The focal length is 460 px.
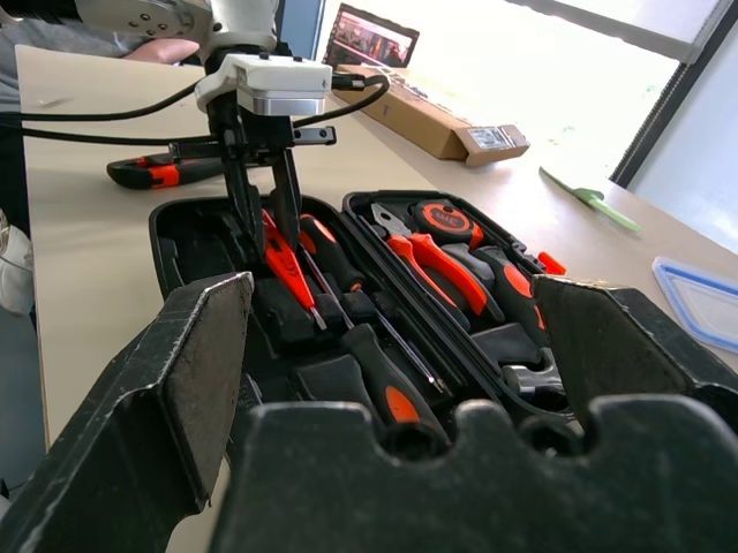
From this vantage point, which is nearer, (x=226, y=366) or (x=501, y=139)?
(x=226, y=366)

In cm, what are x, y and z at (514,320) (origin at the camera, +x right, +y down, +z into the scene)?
(10.6, 3.3, 31.9)

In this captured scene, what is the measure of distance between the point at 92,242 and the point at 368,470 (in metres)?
0.325

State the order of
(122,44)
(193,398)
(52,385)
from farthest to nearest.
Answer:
(122,44) → (52,385) → (193,398)

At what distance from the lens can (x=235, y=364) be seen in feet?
0.289

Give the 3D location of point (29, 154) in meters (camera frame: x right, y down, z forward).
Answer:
(-0.278, -0.098, 0.371)

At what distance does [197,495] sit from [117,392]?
21mm

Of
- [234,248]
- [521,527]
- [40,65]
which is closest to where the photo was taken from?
[521,527]

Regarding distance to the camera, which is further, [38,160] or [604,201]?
[604,201]

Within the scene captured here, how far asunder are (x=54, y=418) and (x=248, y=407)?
9.1 cm

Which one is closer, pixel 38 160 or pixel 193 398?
pixel 193 398

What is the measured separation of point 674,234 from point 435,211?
0.434 meters

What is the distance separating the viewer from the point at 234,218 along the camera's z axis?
0.307m

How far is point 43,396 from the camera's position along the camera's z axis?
21.2cm

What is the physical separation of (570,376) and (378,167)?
48.2 cm

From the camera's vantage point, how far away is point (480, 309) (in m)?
0.320

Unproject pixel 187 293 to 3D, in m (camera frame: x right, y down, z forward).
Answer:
(-0.031, 0.003, 0.078)

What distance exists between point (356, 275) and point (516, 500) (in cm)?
26.2

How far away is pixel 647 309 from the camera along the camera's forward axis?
71 mm

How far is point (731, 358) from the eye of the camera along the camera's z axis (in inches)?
15.27

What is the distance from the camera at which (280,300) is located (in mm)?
272

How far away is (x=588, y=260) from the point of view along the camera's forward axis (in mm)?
477

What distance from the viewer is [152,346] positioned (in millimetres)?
64
